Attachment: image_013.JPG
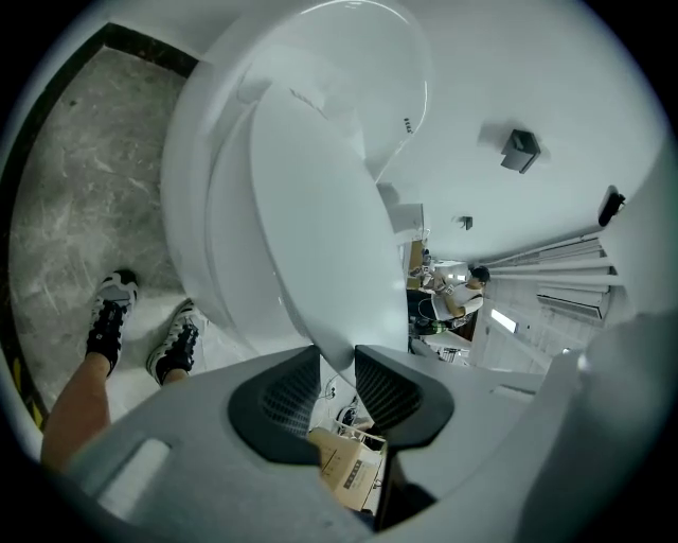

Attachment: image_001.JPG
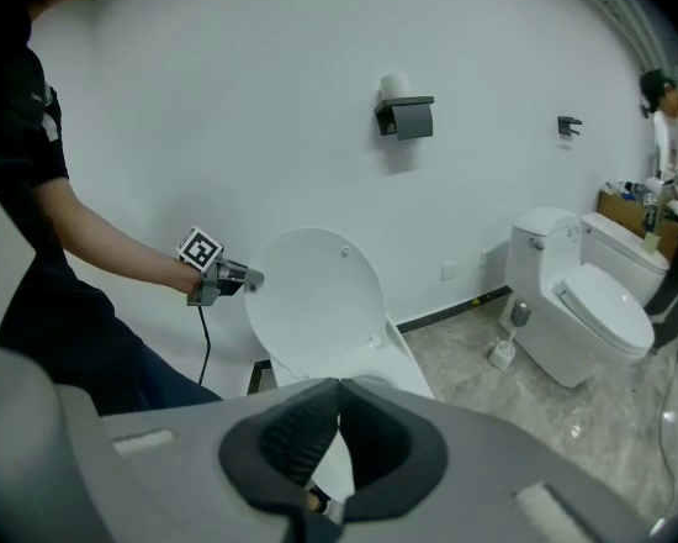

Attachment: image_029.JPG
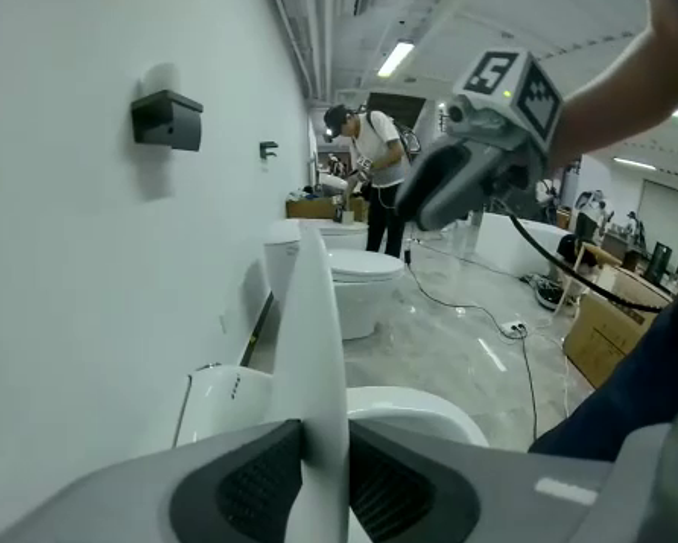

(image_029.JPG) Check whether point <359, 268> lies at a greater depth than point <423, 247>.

no

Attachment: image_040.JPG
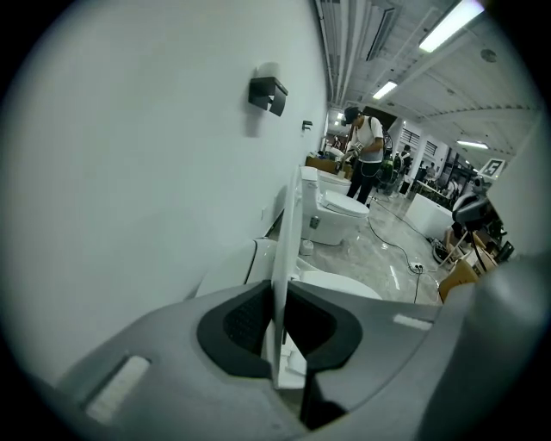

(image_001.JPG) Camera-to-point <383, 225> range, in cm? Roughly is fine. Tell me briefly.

Maybe 76 cm.

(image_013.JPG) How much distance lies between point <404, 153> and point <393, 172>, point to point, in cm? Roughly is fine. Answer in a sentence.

It comes to 20 cm.

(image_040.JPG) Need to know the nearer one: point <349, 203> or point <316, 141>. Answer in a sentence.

Pretty sure it's point <349, 203>.

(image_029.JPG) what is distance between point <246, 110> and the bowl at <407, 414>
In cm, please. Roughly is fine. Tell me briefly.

Best guess: 159 cm.

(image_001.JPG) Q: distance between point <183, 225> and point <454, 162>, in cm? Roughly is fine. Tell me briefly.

Straight line: 116 cm.

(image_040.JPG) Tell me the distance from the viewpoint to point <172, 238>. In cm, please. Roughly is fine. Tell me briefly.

About 32 cm.

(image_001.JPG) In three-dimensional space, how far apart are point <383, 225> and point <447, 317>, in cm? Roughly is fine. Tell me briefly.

Close to 76 cm.

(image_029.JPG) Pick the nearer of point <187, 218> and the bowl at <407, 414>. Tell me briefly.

The bowl at <407, 414>, by the look of it.

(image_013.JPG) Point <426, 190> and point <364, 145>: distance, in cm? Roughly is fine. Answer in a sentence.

I'd say 94 cm.

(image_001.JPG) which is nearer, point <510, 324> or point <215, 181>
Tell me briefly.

Closer: point <215, 181>

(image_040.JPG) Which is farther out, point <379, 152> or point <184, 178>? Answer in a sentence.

Point <379, 152> is deeper.

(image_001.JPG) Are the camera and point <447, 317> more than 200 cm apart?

no

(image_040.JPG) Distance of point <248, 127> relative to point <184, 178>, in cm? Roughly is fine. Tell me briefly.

Somewhere around 36 cm.

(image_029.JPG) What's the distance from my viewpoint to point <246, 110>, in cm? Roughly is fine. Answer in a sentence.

It's about 116 cm away.

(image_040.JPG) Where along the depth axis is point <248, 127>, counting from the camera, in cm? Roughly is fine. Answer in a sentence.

It's 49 cm away.

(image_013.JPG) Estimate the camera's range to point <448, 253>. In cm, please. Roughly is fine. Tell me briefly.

Roughly 310 cm from the viewpoint.

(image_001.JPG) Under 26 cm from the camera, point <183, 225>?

no

